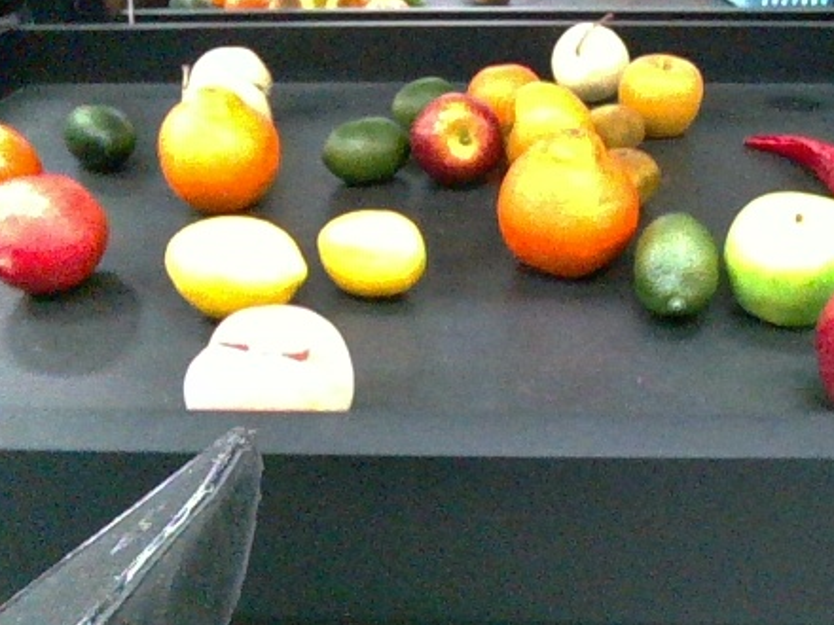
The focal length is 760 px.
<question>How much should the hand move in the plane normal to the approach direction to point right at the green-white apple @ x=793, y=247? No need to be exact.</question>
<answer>The gripper should go 7 inches right and 6 inches down.</answer>
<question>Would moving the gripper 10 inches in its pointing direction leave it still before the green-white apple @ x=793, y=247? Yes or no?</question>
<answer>yes</answer>
